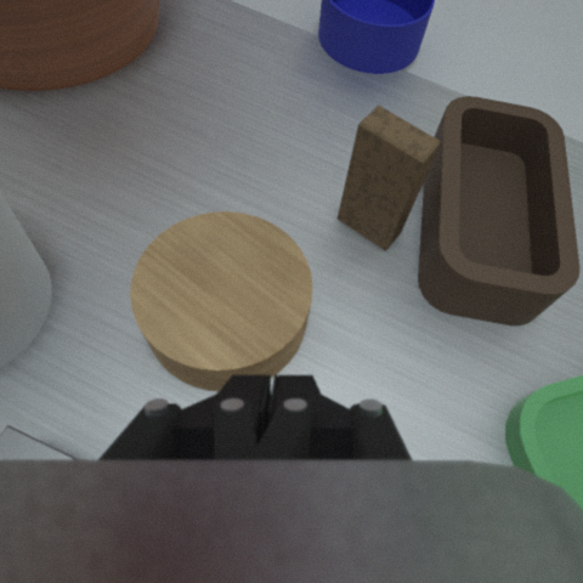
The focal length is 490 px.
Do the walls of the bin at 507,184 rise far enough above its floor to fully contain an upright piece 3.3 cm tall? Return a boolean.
false
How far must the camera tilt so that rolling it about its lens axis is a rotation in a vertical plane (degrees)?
62
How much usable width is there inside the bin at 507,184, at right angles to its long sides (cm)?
3.5
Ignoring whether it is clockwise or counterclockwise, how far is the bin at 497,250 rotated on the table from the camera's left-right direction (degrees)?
80
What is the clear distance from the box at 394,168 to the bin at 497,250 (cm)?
0.8
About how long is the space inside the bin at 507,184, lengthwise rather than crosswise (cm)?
7.5
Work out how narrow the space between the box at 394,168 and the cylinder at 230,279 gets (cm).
3.1
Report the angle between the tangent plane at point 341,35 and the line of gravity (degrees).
1
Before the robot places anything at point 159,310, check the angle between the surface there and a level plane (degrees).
0
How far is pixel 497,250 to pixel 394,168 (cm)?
6.1
